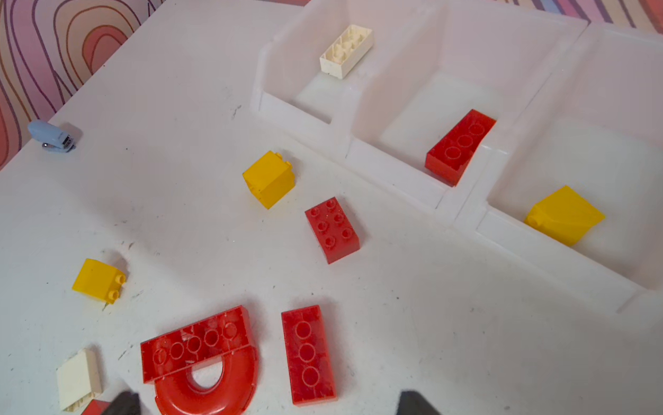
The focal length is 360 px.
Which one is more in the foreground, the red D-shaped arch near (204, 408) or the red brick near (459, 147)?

Should be the red D-shaped arch.

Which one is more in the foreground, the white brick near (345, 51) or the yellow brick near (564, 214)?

Should be the yellow brick.

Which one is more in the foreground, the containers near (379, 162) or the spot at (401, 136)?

Should be the containers near (379, 162).

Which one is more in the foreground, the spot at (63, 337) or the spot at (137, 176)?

Should be the spot at (63, 337).

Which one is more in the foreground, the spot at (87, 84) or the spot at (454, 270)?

Should be the spot at (454, 270).

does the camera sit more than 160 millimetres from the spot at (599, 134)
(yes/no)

Yes

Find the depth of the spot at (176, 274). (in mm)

It's roughly 346 millimetres from the lens.

